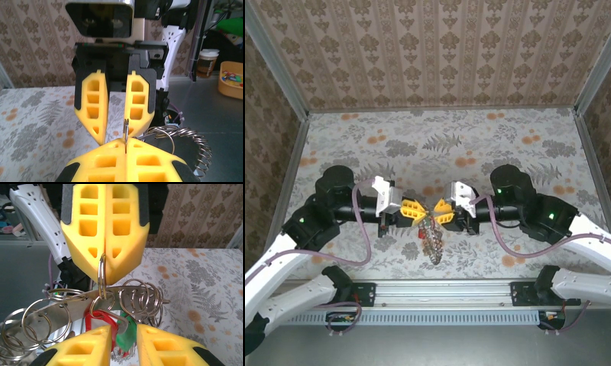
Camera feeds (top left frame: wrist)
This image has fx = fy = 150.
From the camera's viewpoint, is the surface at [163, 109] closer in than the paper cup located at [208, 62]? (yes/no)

yes

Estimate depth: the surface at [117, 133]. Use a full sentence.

The camera sees the surface at [117, 133] at a depth of 52.3 cm.

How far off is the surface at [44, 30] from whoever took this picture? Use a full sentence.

The picture puts the surface at [44, 30] at a depth of 67.4 cm.

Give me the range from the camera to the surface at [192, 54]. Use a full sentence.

The camera sees the surface at [192, 54] at a depth of 73.0 cm.

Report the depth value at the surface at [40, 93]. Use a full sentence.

The surface at [40, 93] lies at roughly 73.5 cm from the camera.

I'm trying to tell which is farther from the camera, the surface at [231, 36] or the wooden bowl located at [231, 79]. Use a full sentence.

Of the two, the surface at [231, 36] and the wooden bowl located at [231, 79], the farther is the surface at [231, 36].

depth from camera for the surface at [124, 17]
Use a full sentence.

Measured from the camera, the surface at [124, 17] is 10.0 cm away.

